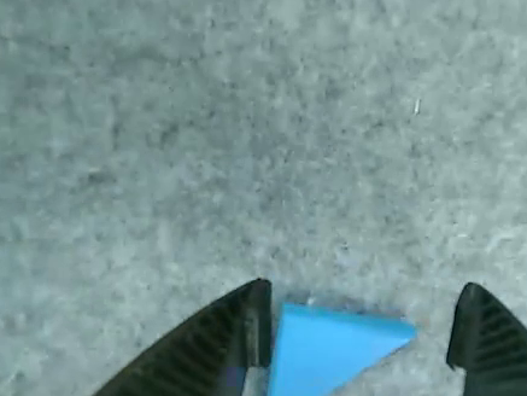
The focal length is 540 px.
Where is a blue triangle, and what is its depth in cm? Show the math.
Pixel: (325, 354)
Edges: (291, 303), (343, 384)
Apparent size = √((343 - 291)² + (384 - 303)²) = 96 px
Real size ≈ 2.4 cm
Distance from the camera = focal length × real size / apparent size = 540 × 2.4 / 96 = 13.5 cm
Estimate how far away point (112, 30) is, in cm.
13.5
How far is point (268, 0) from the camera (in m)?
0.133
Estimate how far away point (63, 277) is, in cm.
14.4
